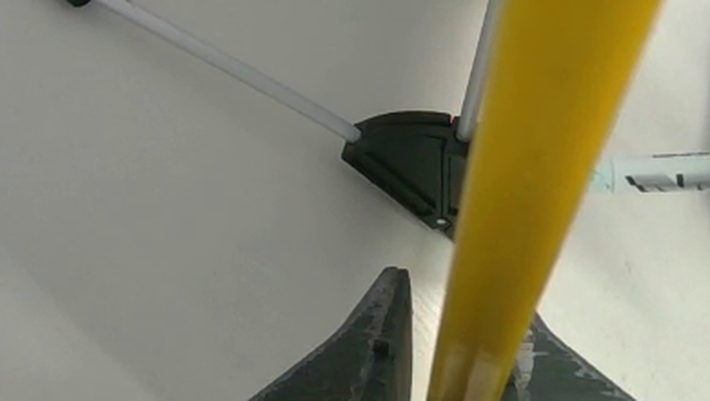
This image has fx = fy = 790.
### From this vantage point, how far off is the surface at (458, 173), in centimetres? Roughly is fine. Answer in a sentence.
The surface at (458, 173) is at a depth of 26 cm.

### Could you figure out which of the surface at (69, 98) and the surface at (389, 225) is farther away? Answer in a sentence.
Between the surface at (69, 98) and the surface at (389, 225), the one lying at greater depth is the surface at (389, 225).

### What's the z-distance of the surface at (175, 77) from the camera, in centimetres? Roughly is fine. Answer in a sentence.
The picture puts the surface at (175, 77) at a depth of 22 cm.

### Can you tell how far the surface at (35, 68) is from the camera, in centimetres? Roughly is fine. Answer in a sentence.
The camera sees the surface at (35, 68) at a depth of 20 cm.

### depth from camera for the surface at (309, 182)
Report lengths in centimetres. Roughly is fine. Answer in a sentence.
Measured from the camera, the surface at (309, 182) is 24 cm away.

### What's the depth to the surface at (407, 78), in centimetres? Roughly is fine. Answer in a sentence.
In camera coordinates, the surface at (407, 78) has a depth of 28 cm.

